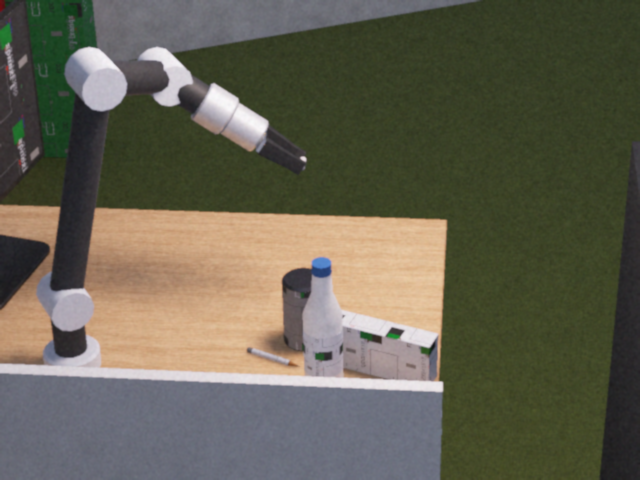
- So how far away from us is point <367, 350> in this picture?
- 2.54 metres
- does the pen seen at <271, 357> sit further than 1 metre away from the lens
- yes
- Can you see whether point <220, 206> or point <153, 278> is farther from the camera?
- point <220, 206>
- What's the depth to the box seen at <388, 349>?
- 2.52 metres
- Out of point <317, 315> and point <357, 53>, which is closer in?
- point <317, 315>
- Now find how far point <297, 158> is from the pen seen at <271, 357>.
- 0.32 metres
